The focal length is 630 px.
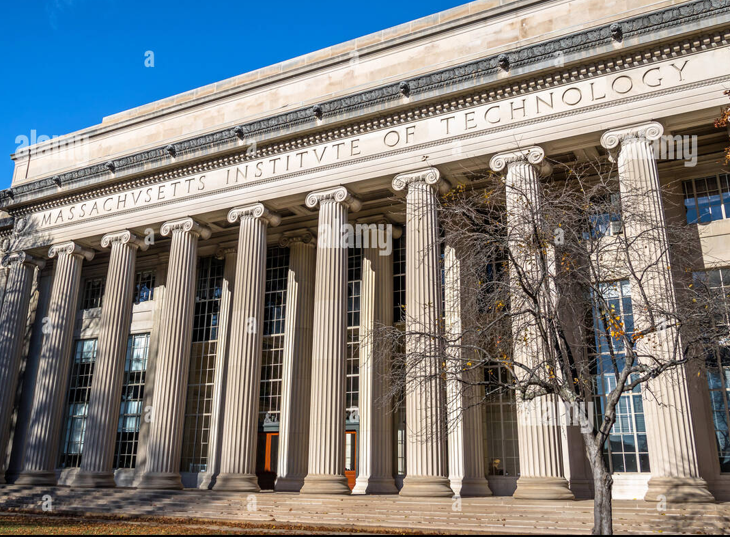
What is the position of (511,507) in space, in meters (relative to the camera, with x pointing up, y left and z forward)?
(-6.66, -4.10, 17.67)

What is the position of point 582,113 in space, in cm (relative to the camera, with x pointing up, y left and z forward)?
(513, -721, 2101)

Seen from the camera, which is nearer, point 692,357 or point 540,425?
point 692,357

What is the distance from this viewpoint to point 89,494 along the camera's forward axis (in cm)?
2420

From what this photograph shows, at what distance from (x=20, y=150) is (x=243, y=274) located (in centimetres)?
1946

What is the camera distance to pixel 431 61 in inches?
1031

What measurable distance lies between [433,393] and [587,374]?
6921 millimetres

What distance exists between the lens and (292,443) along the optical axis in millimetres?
26432

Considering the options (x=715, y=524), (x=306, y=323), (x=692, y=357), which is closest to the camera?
(x=692, y=357)

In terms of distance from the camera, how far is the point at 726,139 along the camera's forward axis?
2104cm

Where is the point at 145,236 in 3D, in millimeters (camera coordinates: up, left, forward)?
(1504, 10373, 29668)

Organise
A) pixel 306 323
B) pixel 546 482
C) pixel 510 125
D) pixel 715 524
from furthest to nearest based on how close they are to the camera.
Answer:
pixel 306 323 → pixel 510 125 → pixel 546 482 → pixel 715 524

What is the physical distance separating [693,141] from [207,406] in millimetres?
23173

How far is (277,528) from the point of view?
16848 millimetres

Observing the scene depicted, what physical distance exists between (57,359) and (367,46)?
20.2 meters

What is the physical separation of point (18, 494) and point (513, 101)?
24856 mm

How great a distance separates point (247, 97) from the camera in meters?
30.4

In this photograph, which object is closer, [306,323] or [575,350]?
[575,350]

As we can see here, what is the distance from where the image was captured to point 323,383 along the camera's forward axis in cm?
2310

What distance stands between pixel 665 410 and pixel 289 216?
16960 mm

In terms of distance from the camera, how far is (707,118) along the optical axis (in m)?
19.8

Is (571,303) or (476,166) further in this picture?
(476,166)

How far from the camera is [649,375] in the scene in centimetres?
1179
